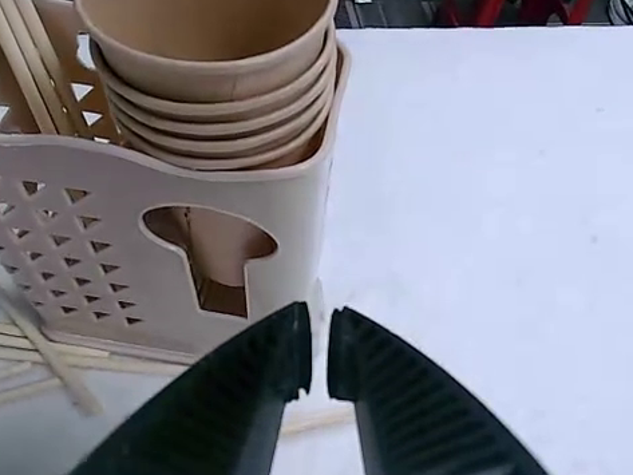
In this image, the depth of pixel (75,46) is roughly 9.5 inches.
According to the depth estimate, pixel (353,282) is 13.6 inches from the camera.
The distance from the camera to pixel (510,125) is 16.8 inches.
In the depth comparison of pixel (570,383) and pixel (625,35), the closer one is pixel (570,383).
